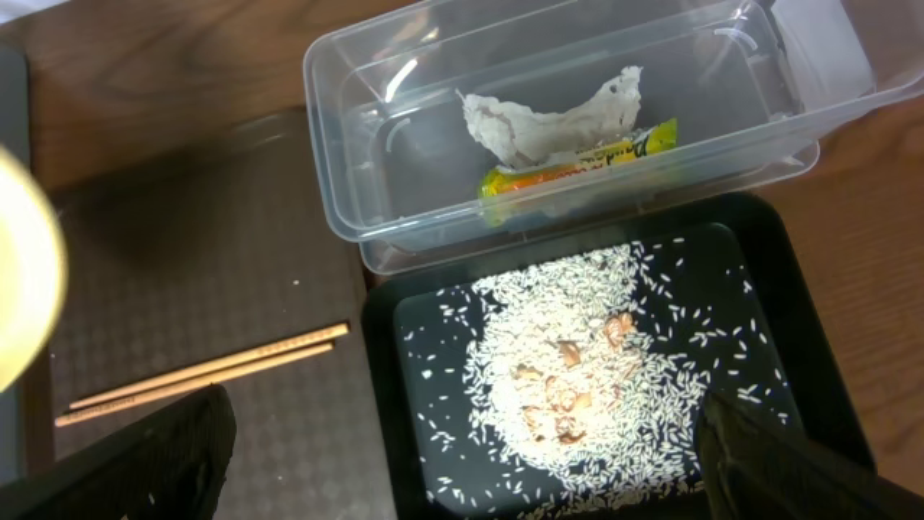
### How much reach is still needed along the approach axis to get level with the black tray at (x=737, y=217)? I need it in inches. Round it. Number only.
9

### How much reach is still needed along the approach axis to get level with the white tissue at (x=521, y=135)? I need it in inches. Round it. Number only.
10

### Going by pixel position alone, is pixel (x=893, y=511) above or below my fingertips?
below

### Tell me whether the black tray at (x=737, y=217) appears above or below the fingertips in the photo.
above

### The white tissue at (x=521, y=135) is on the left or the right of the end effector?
right

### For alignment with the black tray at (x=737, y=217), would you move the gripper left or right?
right

